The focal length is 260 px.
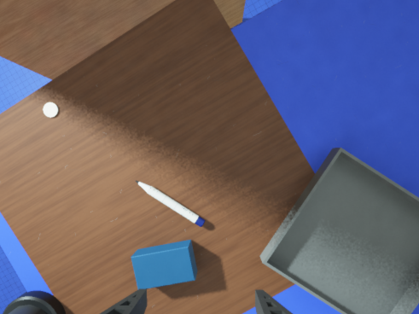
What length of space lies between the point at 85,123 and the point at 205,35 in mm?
216

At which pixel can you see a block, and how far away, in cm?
[165,265], 35.2 cm

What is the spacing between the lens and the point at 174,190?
1.261 ft

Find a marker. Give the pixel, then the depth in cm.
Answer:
(173, 204), 37.2 cm

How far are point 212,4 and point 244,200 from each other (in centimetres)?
28.3

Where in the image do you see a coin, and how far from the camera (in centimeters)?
[51,109], 39.1 centimeters

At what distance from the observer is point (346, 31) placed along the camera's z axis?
1.230 feet

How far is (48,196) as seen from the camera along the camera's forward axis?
392mm

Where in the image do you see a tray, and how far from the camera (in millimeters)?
(364,244), 369 millimeters

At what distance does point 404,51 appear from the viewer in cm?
37.1

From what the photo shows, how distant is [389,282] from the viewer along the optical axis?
1.203 ft

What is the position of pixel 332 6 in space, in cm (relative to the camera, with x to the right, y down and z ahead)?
(17.1, -20.7, 37.6)

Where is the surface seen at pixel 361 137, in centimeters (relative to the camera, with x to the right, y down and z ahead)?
(21.7, -2.5, 37.3)

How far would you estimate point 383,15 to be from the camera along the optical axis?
373 millimetres

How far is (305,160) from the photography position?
0.376m

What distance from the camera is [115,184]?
388 millimetres
